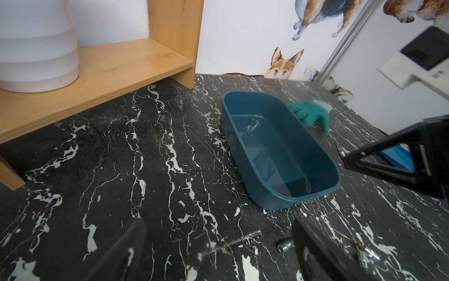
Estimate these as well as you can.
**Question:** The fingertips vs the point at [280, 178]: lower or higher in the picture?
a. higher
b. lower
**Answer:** b

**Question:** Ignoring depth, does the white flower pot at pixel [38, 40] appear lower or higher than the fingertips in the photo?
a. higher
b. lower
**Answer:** a

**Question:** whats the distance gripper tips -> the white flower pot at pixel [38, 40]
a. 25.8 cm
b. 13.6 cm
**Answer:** a

